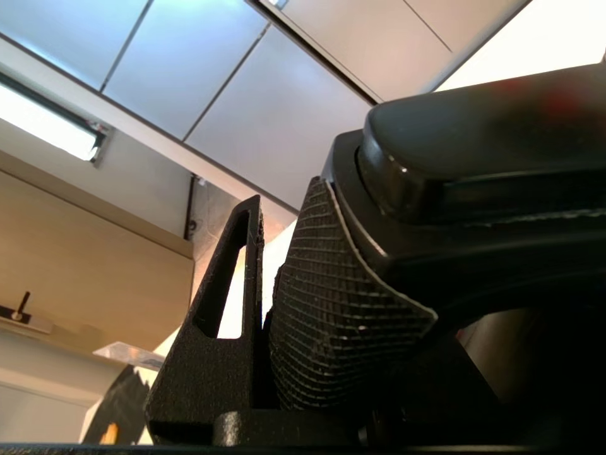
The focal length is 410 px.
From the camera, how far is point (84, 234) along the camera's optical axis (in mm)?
2749

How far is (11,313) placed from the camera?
2072 millimetres

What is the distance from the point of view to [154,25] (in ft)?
4.383

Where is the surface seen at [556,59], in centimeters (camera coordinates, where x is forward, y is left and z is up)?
(41.7, -24.3, 16.2)

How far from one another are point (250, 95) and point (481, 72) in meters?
1.255

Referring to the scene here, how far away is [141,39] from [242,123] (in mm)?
498

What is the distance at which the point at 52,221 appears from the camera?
102.96 inches

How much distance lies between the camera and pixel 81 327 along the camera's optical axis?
7.758 ft

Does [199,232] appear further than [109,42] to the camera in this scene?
Yes

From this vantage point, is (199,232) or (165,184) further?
(165,184)

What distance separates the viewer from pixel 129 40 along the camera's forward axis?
4.468 ft

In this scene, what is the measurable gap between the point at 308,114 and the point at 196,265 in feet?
6.308

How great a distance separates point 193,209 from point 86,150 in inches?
43.67

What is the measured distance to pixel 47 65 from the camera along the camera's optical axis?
4.576 feet

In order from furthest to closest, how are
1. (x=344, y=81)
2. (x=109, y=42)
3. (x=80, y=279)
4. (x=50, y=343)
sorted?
(x=80, y=279) > (x=50, y=343) > (x=344, y=81) > (x=109, y=42)

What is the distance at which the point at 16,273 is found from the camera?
223.8cm

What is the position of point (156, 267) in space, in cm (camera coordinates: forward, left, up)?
(303.3, 112.9, -30.9)

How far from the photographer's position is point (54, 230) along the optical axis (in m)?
2.580

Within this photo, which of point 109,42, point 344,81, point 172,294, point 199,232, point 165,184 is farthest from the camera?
point 165,184

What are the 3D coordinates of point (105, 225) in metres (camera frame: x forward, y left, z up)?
(2.936, 1.483, 0.015)

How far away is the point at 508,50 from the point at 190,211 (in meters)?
3.717

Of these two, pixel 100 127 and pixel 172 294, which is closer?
pixel 172 294

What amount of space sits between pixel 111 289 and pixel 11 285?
0.615 metres
